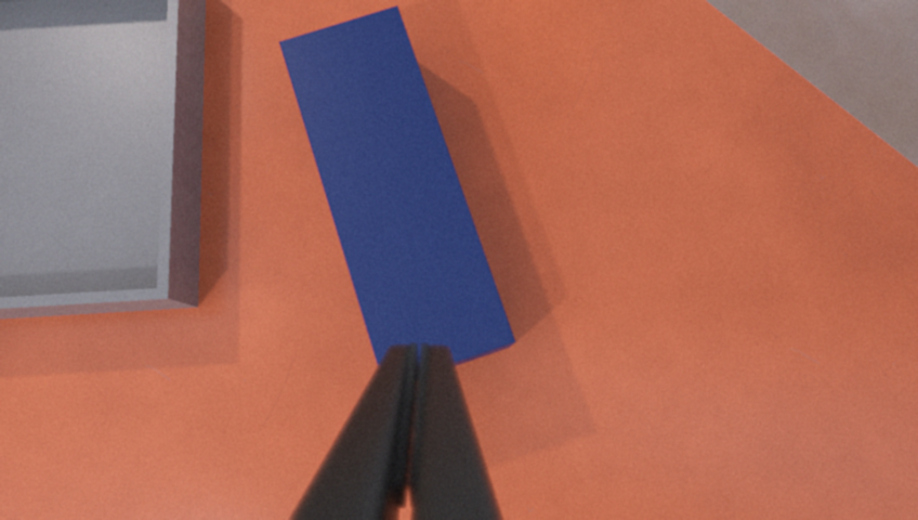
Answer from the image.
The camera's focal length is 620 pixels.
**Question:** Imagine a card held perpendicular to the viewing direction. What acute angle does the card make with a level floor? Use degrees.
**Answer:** 11°.

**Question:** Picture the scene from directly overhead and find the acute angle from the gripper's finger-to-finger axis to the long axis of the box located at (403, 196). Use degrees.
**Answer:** 71°.

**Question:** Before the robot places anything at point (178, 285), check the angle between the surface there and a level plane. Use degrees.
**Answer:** 90°.

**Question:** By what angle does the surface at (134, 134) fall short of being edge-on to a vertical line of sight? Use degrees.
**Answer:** 90°.

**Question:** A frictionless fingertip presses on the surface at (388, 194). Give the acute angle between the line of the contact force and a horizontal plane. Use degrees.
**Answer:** 90°.

